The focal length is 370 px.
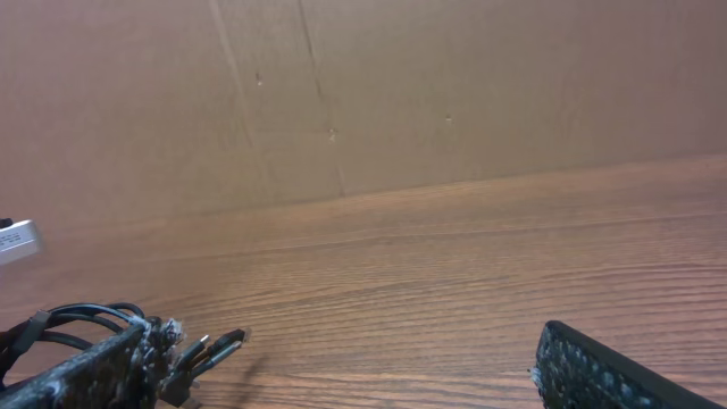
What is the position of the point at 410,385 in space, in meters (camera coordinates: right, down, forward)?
(0.040, 0.145, 0.291)

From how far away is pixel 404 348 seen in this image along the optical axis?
12.84 inches

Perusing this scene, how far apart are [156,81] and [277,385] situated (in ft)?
1.842

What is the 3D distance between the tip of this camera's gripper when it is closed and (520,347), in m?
0.259

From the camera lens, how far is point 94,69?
644mm

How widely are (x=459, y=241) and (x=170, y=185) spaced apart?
0.567 m

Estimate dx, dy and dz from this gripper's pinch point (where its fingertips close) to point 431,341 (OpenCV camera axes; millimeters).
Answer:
(63, 88, 232)

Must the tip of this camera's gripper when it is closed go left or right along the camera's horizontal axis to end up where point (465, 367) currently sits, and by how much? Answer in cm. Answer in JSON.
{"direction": "right", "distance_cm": 8.4}

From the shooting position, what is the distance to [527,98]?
0.543m

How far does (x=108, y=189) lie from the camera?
2.467 feet

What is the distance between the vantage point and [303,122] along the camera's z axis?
61.9cm

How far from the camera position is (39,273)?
25.07 inches

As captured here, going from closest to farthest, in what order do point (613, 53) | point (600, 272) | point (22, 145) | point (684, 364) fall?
point (684, 364)
point (600, 272)
point (613, 53)
point (22, 145)

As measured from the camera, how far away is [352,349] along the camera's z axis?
13.27 inches

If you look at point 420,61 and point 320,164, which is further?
point 320,164

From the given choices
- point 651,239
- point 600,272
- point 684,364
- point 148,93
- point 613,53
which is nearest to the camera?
point 684,364

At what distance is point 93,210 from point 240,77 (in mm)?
472

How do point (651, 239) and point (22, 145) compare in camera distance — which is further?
point (22, 145)

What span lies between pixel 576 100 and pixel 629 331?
14.23 inches

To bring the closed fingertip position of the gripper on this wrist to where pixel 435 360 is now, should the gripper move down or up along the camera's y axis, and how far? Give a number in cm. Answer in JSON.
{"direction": "down", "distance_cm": 9.7}

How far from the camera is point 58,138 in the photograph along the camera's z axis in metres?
0.720

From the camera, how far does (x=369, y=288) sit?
413mm

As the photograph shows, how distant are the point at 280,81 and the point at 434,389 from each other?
0.499 meters

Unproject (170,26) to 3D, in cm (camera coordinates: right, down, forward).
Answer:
(-30.6, -28.3, 58.9)

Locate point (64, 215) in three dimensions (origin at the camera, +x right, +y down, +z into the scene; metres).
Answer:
(-0.653, 0.028, 0.805)

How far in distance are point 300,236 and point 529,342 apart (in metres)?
0.351
